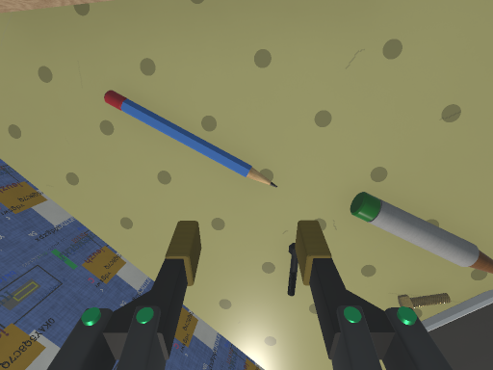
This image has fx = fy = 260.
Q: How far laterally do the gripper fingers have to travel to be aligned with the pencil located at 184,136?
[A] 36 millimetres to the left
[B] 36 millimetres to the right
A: [A]
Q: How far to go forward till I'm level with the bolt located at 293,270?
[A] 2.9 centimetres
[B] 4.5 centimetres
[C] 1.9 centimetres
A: [A]
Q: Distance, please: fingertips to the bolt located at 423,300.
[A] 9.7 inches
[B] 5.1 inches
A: [B]
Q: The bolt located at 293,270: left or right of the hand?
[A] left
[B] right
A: [B]
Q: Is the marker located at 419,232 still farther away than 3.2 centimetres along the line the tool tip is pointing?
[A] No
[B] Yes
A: [A]
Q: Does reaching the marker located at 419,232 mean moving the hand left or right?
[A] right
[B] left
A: [A]
